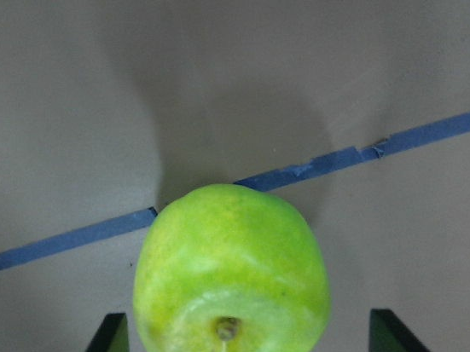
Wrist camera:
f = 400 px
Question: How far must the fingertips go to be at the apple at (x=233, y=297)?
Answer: 33 mm

